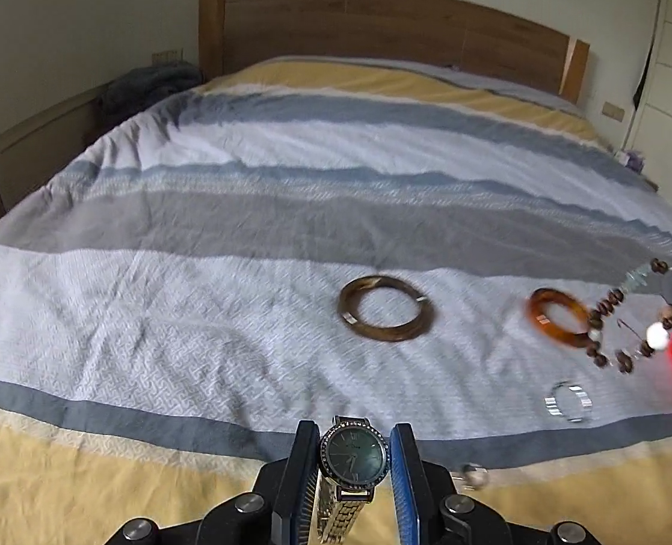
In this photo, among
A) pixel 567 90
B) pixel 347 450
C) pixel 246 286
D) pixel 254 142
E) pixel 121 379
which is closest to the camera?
pixel 347 450

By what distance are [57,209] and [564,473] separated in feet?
2.210

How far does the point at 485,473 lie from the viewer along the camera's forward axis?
194mm

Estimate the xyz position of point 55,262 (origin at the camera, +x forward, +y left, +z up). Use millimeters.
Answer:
(329, 312, 27)

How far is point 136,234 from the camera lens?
1.240ft

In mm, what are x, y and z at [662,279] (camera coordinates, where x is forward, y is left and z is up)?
(139, -169, 6)

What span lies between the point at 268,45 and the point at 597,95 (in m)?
1.711

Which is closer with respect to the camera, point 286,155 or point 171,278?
point 171,278

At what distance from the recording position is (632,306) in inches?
13.42

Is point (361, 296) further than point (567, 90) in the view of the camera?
No

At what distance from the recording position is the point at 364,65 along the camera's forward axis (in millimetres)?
1236

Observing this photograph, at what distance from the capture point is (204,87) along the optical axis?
116.8cm

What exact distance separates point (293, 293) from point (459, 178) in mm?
379

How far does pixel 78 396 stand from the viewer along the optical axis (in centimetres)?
20.5

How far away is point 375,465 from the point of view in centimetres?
9.9

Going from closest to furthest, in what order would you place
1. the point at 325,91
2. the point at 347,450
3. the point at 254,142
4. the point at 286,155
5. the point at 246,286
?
the point at 347,450
the point at 246,286
the point at 286,155
the point at 254,142
the point at 325,91

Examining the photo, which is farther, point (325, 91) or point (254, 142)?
point (325, 91)

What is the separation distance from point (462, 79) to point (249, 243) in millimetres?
1327

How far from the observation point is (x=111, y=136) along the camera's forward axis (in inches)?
25.54

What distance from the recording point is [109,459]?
0.568 ft

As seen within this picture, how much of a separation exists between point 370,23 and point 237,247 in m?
1.526

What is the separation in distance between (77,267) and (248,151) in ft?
1.233

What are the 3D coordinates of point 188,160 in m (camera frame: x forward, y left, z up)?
(0.589, 0.254, 0.202)
